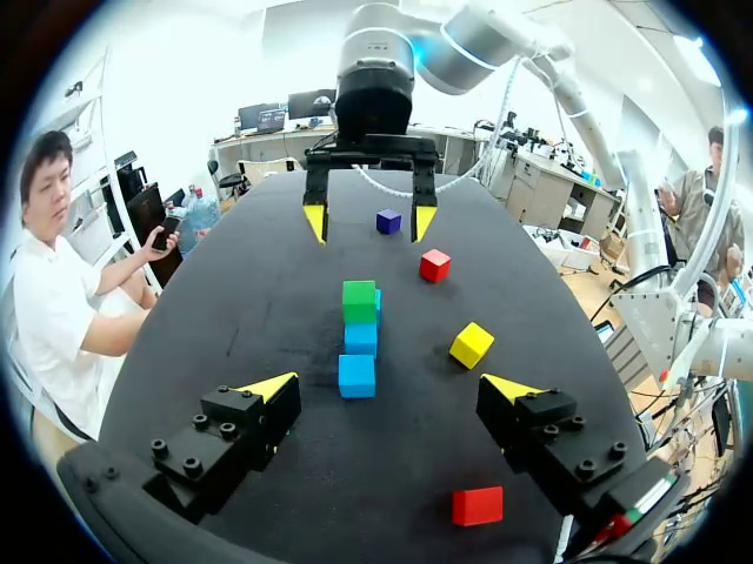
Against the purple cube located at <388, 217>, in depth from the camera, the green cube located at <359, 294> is closer.
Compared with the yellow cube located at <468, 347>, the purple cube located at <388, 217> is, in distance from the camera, farther.
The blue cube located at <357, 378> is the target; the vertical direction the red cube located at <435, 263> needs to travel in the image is down.
